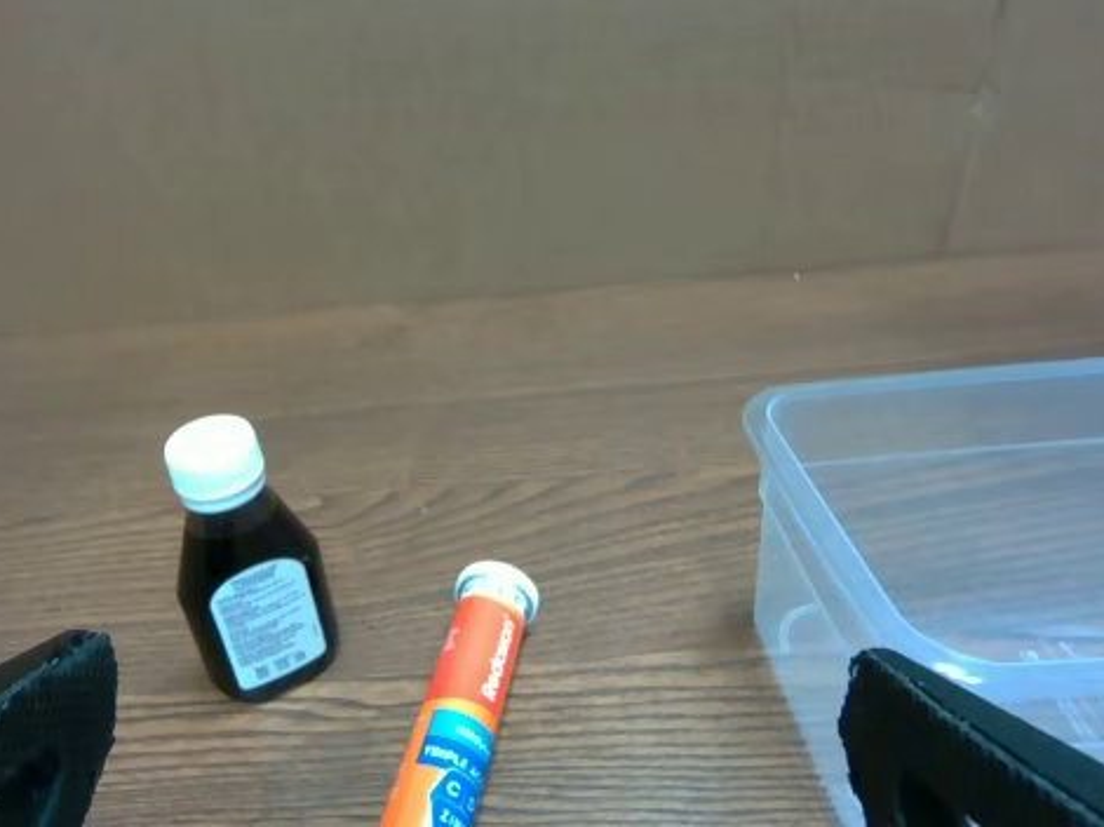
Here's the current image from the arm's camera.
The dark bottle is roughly 0.048 m across.
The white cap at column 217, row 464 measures 0.029 m across.
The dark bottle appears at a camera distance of 0.267 m.
